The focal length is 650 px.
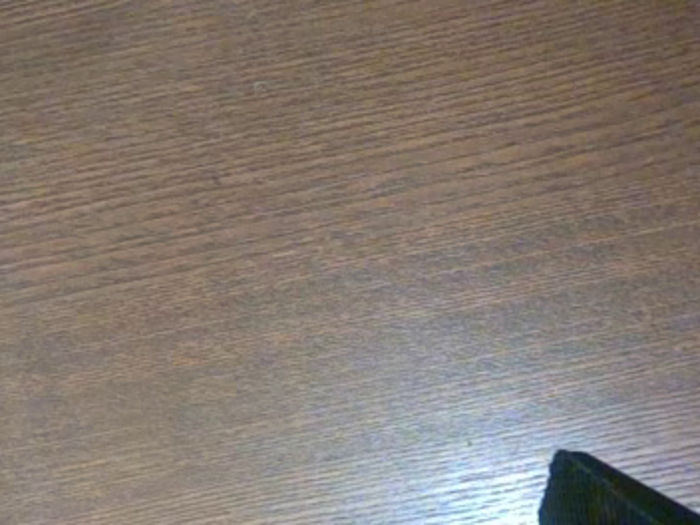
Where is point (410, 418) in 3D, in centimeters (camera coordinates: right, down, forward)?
(2.2, 6.0, 26.0)

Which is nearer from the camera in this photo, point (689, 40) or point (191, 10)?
point (191, 10)

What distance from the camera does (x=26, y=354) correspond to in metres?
0.241

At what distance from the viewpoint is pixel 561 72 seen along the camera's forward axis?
0.869 ft

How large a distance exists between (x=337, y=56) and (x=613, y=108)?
0.108 metres

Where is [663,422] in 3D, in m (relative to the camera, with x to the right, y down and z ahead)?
(0.116, 0.061, 0.271)

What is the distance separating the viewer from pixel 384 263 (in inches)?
10.15

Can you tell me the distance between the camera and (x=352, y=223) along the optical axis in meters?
0.256

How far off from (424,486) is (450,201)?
111 mm

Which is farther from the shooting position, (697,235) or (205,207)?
(697,235)

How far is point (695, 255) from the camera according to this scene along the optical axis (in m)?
0.272

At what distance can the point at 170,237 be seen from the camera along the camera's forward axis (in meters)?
0.247

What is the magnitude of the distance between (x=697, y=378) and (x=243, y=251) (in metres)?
0.179

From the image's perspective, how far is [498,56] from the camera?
26.2 cm

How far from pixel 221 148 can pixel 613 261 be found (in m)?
0.157

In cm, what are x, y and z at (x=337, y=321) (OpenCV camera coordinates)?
(-0.6, 2.3, 25.6)

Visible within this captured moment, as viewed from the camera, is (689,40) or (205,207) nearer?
(205,207)

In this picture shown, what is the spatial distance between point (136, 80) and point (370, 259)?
0.117 meters

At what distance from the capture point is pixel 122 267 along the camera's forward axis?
24.5 cm

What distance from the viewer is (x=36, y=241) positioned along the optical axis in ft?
0.790

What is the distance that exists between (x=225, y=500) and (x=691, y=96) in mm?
238
